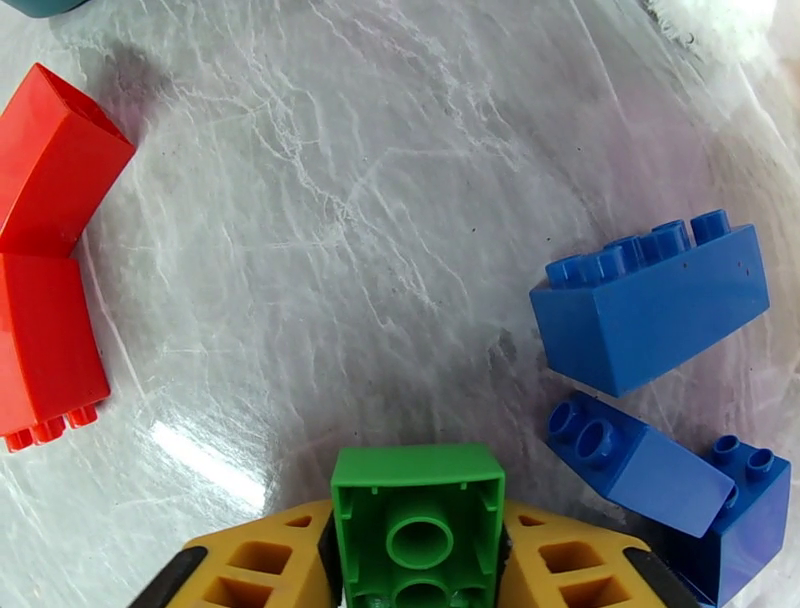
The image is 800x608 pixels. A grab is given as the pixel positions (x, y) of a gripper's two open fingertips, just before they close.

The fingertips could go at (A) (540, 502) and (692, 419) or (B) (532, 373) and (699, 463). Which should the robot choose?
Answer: A

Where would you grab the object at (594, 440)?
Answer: [[574, 517], [658, 382]]

